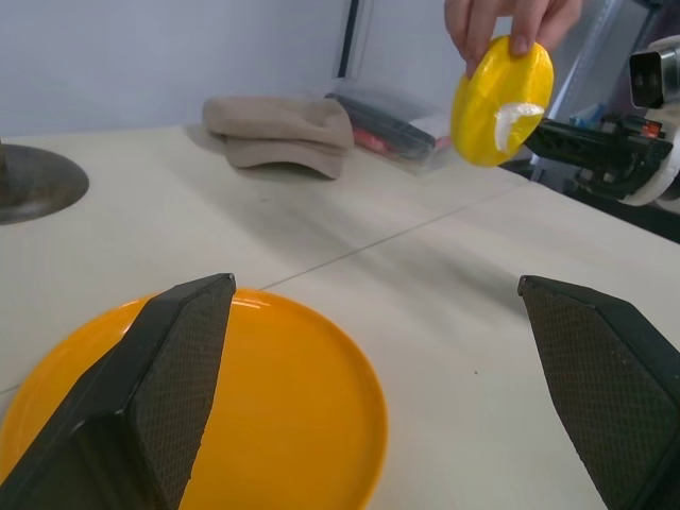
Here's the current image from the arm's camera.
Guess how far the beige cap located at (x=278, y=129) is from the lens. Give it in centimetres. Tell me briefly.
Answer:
From where the picture was taken, the beige cap located at (x=278, y=129) is about 55.0cm away.
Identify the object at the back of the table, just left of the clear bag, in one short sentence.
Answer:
It is a beige cap.
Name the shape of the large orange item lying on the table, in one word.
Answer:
Round
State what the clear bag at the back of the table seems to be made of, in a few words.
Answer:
Transparent plastic
